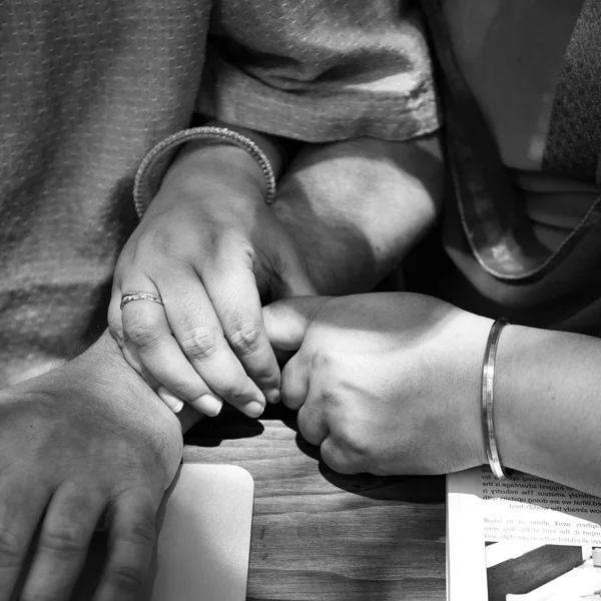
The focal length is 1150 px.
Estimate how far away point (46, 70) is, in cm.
56.8
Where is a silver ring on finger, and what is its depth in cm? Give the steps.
Position in the image: (139, 297)
Endpoints: (121, 298), (161, 298)
Span in the image = 161 − 121 = 40 px
Actual span ≈ 1.9 cm
Depth = focal length × actual span ÷ span in the image = 1150 × 1.9 ÷ 40 = 54.6 cm
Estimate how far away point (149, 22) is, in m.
0.578
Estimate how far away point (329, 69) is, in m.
0.613
